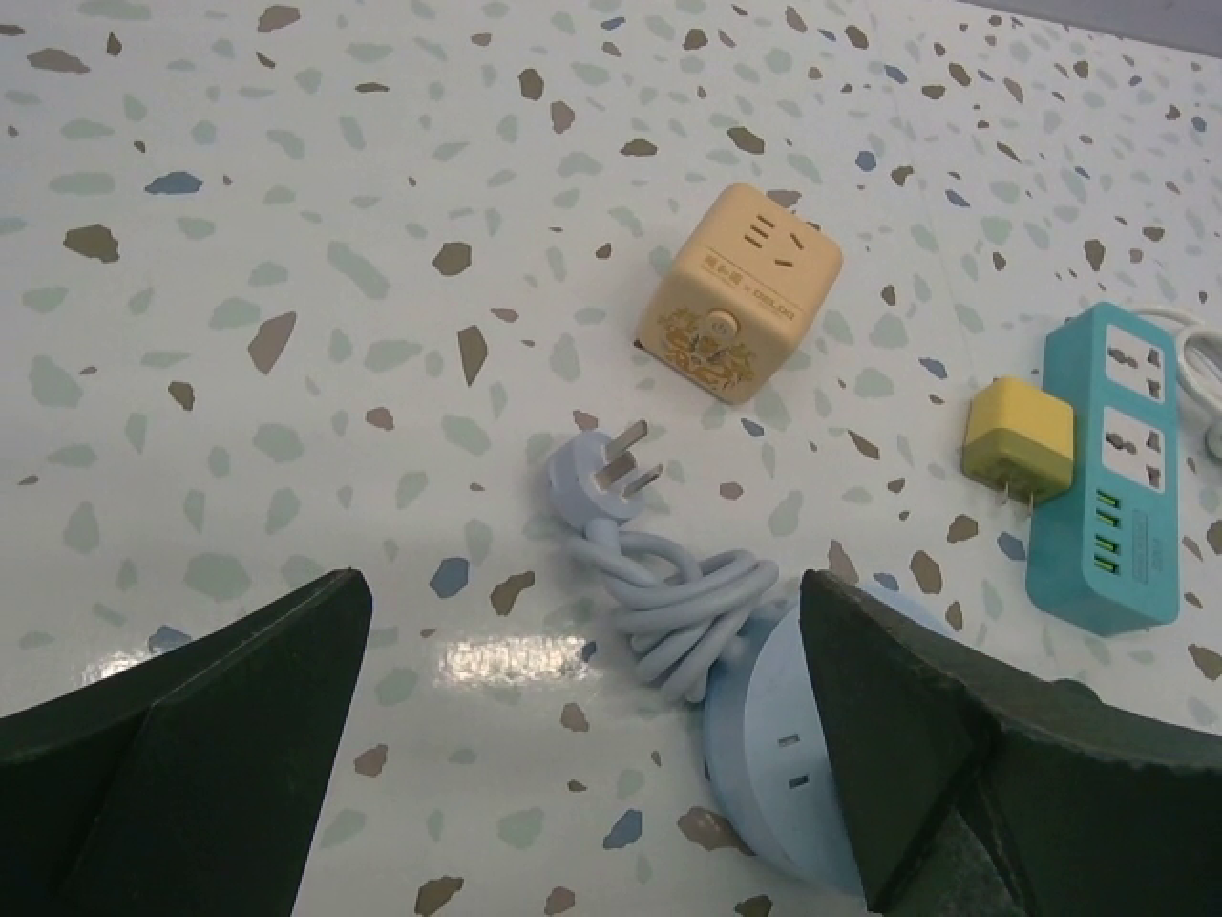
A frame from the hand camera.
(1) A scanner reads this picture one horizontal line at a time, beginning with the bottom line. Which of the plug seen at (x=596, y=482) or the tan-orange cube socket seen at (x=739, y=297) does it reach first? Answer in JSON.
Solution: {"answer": "the plug"}
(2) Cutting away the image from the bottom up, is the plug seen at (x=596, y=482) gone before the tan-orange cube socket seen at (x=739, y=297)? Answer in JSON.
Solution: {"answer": "yes"}
